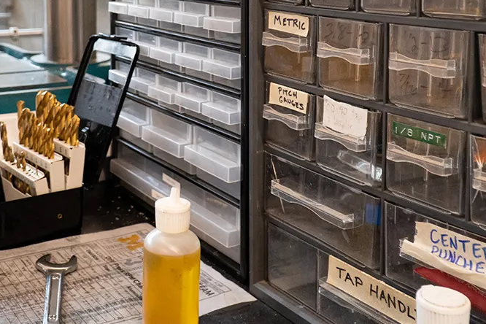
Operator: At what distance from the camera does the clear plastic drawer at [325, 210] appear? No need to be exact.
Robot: About 95 cm.
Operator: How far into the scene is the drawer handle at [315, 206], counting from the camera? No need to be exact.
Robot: About 97 cm.
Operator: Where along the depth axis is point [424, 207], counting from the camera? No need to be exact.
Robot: About 87 cm.
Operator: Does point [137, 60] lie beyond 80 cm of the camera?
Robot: Yes.
